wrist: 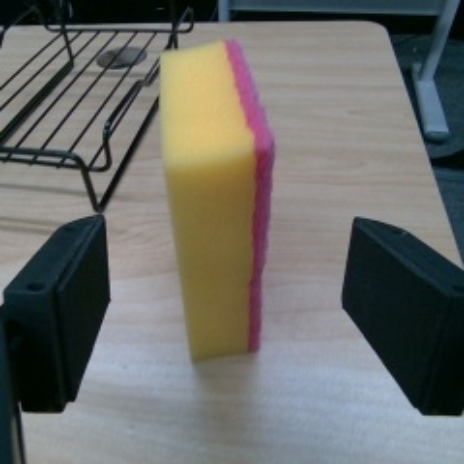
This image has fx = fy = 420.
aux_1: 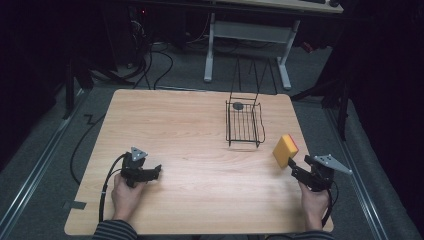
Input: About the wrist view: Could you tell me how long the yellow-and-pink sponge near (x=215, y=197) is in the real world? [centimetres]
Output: 12.3 cm
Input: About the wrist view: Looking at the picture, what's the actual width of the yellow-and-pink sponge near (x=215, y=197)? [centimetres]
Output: 2.9 cm
